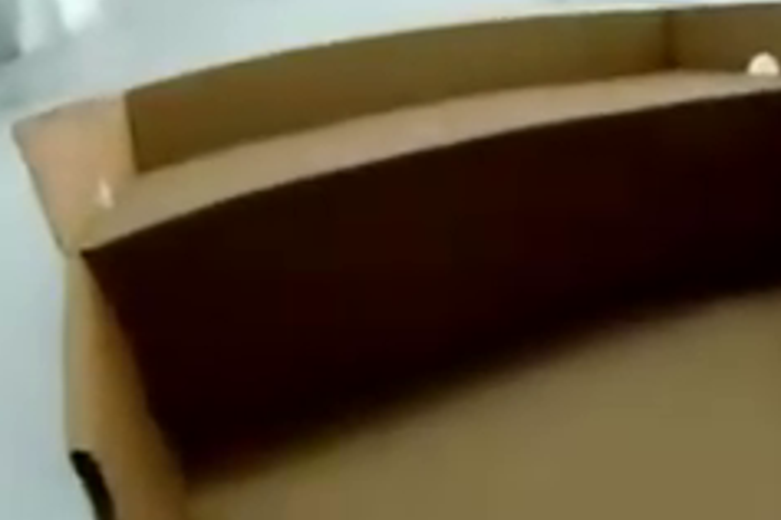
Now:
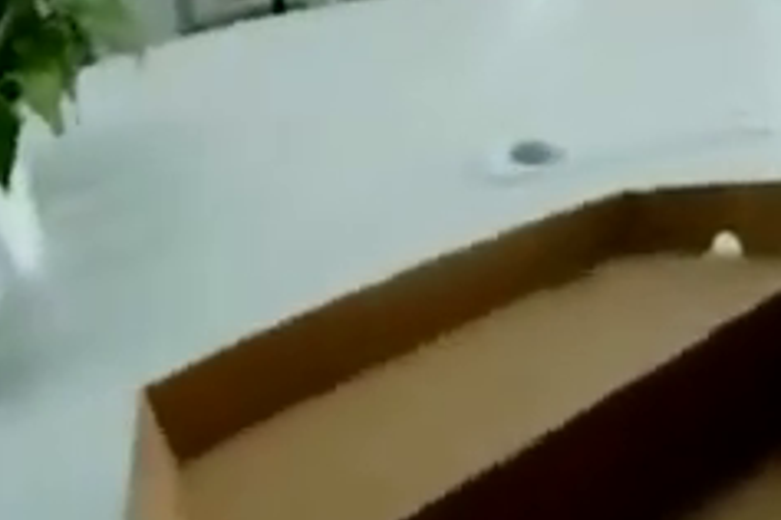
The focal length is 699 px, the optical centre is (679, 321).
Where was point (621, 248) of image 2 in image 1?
[648, 67]
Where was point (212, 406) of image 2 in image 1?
[182, 121]
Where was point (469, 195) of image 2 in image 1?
[516, 3]
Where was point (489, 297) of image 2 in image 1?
[498, 77]
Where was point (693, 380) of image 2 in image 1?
[671, 150]
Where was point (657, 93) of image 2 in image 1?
out of view
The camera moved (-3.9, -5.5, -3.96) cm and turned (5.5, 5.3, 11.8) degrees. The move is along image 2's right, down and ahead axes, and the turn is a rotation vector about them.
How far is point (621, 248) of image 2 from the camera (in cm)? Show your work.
In image 1: (648, 67)
Lens distortion: too large to triangulate
Estimated depth ≈ 42.5 cm
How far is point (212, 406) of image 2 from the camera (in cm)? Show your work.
In image 1: (182, 121)
Lens distortion: too large to triangulate
Estimated depth ≈ 26.5 cm
